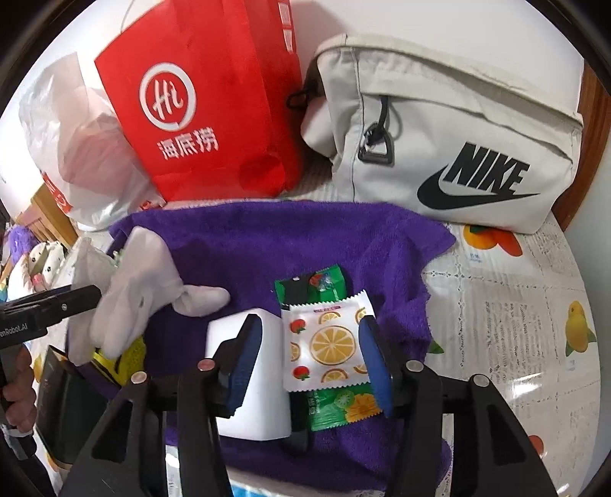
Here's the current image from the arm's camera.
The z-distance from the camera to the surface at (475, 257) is 7.7 inches.
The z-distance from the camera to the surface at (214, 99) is 6.9 inches.
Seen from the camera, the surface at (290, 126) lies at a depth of 9.0 inches.
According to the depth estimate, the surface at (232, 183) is 10.2 inches from the camera.
